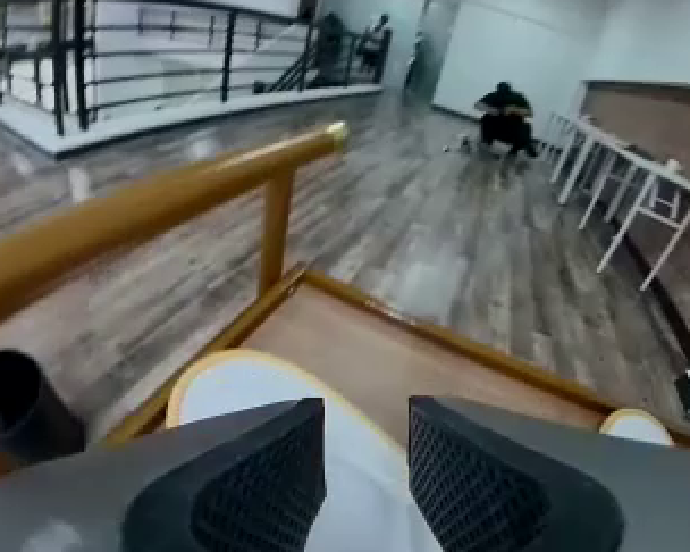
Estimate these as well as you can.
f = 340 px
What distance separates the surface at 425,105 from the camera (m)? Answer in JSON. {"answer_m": 5.12}
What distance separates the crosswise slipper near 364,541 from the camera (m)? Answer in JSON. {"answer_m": 0.14}
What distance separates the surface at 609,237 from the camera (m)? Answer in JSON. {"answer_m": 2.39}
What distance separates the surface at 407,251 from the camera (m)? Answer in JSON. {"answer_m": 1.65}
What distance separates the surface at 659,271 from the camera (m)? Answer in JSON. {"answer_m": 1.78}
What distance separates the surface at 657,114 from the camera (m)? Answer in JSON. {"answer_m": 2.14}
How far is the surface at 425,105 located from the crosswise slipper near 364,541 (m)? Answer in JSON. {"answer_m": 5.92}
